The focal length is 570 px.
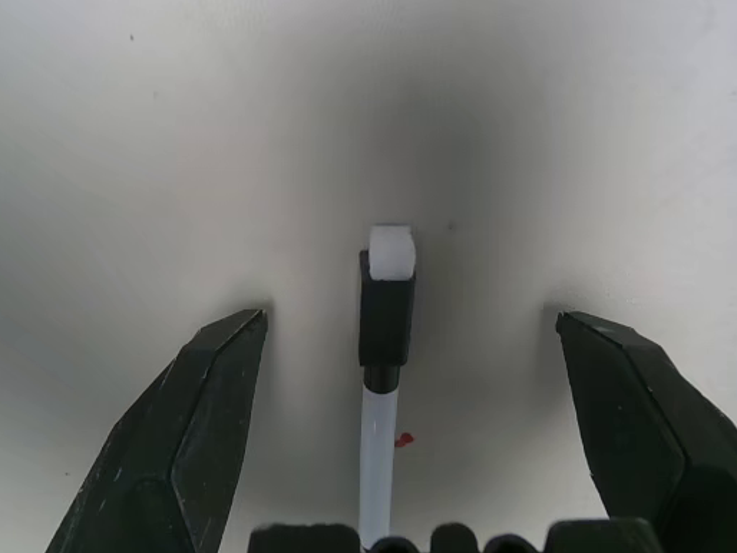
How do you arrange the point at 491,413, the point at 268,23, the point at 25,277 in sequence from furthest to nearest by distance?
the point at 491,413 > the point at 25,277 > the point at 268,23

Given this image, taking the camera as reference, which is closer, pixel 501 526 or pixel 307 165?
pixel 307 165

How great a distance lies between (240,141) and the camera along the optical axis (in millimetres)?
109

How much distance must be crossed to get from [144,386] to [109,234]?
4.2 cm

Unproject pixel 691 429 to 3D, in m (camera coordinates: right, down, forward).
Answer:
(0.047, 0.022, 0.083)

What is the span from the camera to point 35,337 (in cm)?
12.9

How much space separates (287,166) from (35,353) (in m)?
0.076

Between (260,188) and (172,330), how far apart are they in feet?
0.137

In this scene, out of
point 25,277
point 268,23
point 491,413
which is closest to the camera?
point 268,23

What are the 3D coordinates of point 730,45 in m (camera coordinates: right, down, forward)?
(0.067, -0.043, 0.107)

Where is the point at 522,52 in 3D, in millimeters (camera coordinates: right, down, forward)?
(28, -41, 105)

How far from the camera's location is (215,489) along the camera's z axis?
9.2cm

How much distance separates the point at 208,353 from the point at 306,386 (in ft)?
0.156

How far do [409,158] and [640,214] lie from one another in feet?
0.173

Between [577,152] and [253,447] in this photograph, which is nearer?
[577,152]

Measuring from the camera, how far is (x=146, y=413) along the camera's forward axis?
3.34 inches

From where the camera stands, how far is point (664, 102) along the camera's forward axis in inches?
4.40

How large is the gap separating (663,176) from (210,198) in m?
0.094

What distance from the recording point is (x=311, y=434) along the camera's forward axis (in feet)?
0.497

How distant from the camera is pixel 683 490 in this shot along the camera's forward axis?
8.0 cm

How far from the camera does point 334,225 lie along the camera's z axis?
12.0cm

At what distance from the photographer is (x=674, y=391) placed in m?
0.090

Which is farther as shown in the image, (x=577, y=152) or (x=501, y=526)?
(x=501, y=526)
